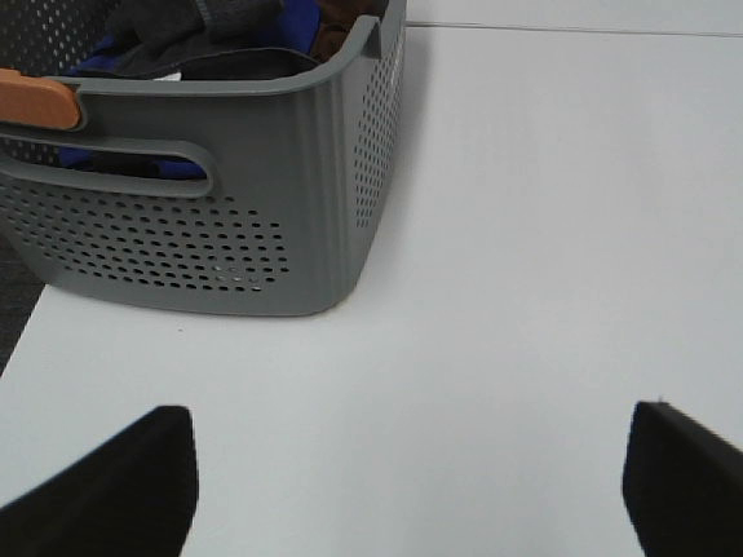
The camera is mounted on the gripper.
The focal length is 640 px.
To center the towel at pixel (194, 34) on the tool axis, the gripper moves 0.155 m left and 0.075 m up.
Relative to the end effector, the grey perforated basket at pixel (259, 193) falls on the left.
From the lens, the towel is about 0.479 m away.
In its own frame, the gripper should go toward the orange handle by 0.164 m left and 0.046 m up.
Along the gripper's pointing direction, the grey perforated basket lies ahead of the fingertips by 0.235 m.
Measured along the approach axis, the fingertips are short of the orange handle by 0.201 m.
